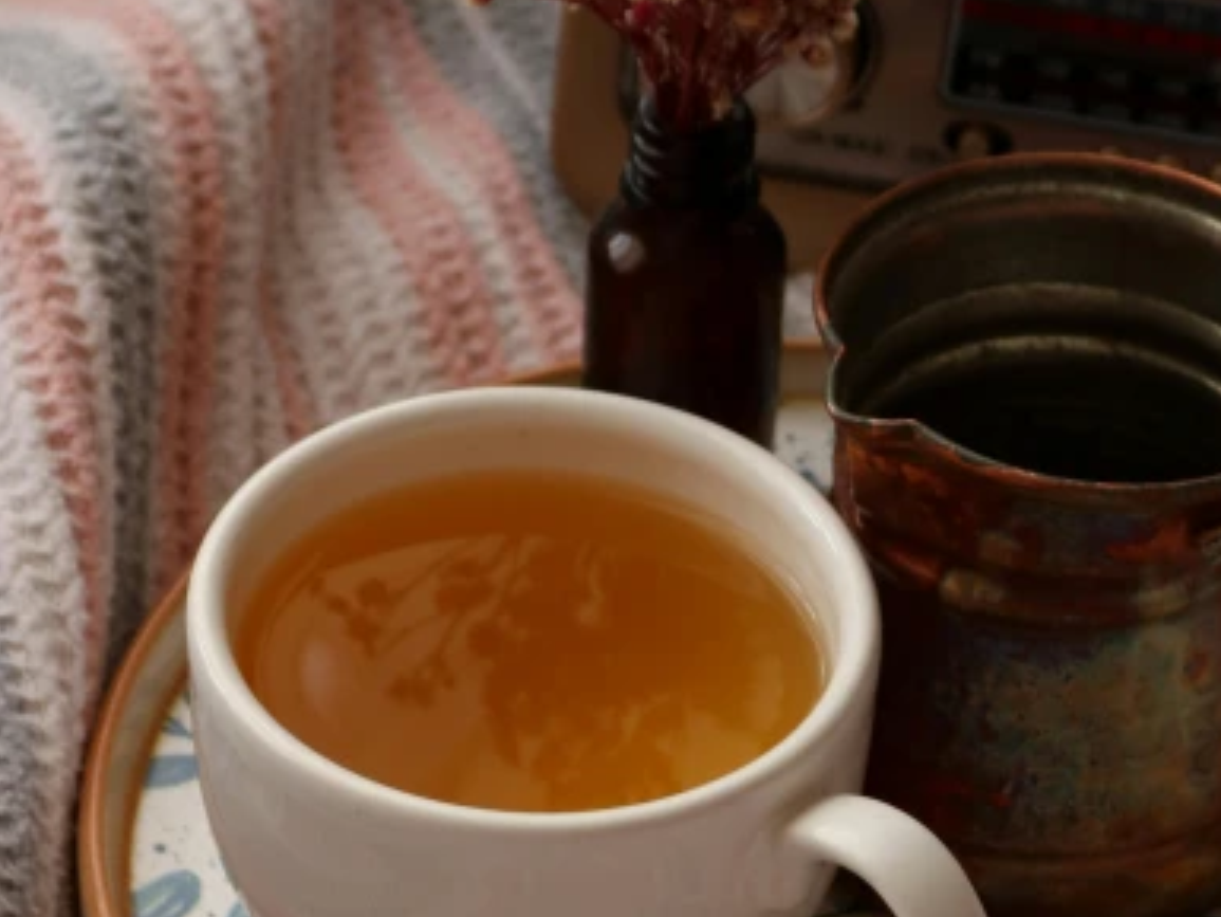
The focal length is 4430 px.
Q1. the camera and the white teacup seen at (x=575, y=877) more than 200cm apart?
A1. nope

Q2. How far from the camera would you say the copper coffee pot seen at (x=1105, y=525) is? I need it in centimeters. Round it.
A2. 65cm

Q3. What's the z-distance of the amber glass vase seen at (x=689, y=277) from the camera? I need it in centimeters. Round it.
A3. 70cm

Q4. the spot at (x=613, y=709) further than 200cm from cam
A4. nope

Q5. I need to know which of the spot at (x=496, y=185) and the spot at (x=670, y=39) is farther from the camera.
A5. the spot at (x=496, y=185)

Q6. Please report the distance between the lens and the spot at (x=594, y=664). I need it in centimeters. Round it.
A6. 68cm

